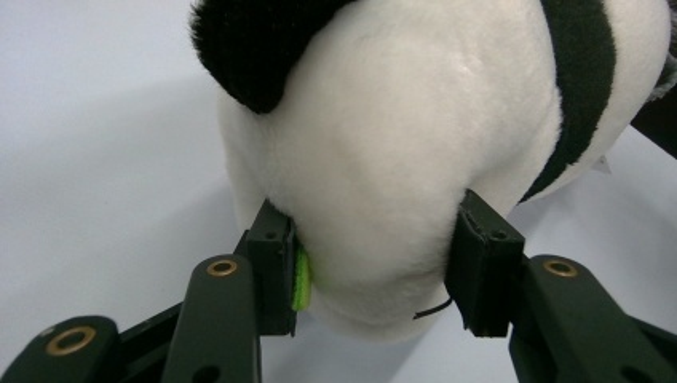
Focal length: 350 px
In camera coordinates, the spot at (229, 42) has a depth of sixty-nine millimetres.
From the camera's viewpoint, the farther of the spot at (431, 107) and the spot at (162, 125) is the spot at (162, 125).
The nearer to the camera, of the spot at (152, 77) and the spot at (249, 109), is the spot at (249, 109).
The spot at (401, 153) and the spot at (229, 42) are forty-two millimetres apart.
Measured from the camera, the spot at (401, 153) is seventy-five millimetres away.
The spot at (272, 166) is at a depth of eighty-five millimetres.
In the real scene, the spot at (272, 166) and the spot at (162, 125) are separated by one hundred twenty-six millimetres, point to point.
